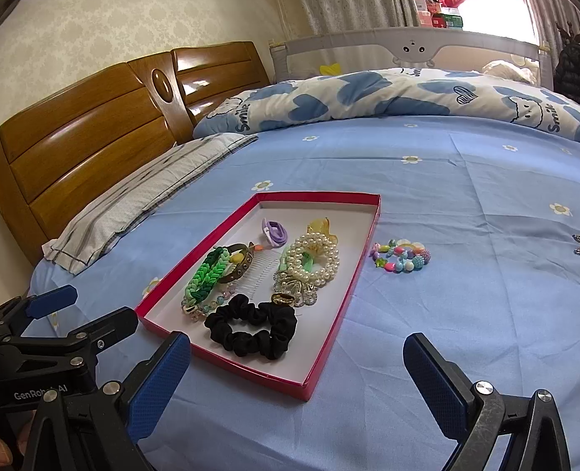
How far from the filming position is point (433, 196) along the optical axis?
36.0 cm

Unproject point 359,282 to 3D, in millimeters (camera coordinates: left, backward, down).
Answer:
(-71, -252, 48)

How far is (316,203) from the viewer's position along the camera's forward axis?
40.1 centimetres

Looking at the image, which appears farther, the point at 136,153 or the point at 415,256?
the point at 136,153

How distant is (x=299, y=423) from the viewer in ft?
0.47

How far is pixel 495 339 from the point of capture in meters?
0.15

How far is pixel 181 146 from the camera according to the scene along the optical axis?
3.153 ft

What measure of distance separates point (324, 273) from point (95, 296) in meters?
0.38

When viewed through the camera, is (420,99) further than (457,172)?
Yes

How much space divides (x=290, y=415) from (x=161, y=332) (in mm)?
150

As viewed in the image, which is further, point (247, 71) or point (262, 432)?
point (247, 71)

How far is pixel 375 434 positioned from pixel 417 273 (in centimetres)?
16.9

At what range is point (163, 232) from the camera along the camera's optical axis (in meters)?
0.47

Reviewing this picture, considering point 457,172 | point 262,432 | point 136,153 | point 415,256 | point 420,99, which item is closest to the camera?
point 262,432

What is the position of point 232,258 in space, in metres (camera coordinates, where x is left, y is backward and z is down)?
(0.068, -0.297, 0.026)

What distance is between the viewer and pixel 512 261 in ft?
0.70

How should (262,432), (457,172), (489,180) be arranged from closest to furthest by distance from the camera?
(262,432) < (489,180) < (457,172)

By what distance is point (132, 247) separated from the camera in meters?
0.45

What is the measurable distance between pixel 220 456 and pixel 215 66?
164.5cm

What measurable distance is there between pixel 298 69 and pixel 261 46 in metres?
0.35

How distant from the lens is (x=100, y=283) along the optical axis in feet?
1.19

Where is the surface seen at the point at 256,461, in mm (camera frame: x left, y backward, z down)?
(24, -122, 151)

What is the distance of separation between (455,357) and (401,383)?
5.0 cm
